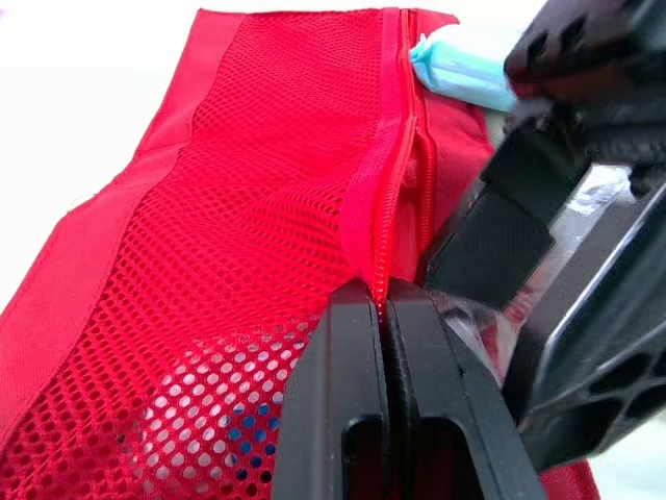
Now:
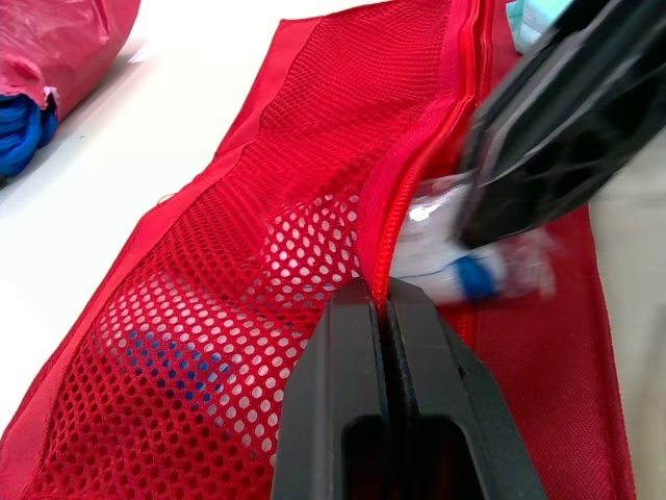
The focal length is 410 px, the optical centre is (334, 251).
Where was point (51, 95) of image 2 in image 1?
out of view
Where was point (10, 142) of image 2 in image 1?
out of view
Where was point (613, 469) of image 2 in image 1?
on the gripper
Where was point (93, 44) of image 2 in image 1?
out of view
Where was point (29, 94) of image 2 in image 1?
out of view
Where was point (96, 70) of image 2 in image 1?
out of view
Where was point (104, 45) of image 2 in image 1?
out of view
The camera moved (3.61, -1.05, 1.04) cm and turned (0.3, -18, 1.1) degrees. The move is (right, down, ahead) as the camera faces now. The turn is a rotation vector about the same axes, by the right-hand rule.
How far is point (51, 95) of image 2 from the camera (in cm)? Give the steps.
Match in image 1: out of view, so can't triangulate
Estimated depth: about 32.9 cm
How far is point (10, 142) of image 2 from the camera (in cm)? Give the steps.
Match in image 1: out of view, so can't triangulate
Estimated depth: about 29.9 cm
